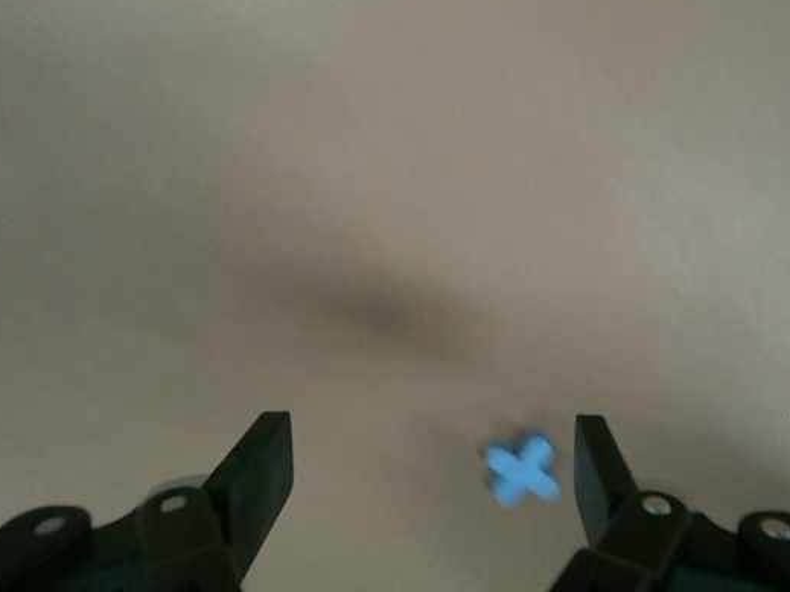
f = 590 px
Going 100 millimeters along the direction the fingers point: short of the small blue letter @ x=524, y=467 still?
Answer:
No.
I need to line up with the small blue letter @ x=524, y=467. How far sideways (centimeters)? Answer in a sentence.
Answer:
To be in line with the small blue letter @ x=524, y=467, the fingertips should slide 3.1 centimeters to the right.
